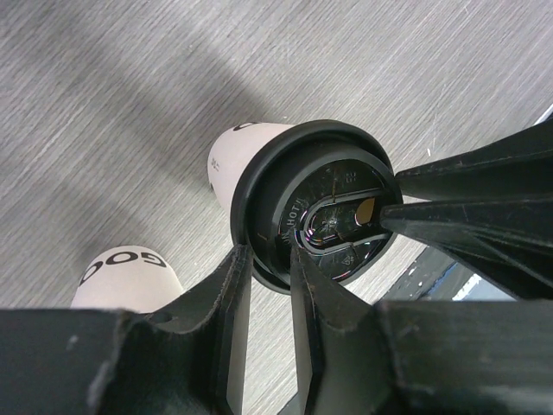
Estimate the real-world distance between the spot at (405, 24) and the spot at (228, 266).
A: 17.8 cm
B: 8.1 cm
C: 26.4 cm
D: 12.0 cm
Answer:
C
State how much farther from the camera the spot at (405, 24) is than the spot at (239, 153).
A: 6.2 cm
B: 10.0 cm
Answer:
B
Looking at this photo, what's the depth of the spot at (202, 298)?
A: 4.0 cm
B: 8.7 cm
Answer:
B
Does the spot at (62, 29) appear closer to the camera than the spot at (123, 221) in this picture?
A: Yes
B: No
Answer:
A
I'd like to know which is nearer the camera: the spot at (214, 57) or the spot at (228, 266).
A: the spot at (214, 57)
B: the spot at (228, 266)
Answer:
B
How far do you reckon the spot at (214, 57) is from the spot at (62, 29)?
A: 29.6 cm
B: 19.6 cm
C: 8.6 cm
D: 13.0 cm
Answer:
C
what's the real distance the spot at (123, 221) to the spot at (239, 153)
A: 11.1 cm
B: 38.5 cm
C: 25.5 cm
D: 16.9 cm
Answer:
A
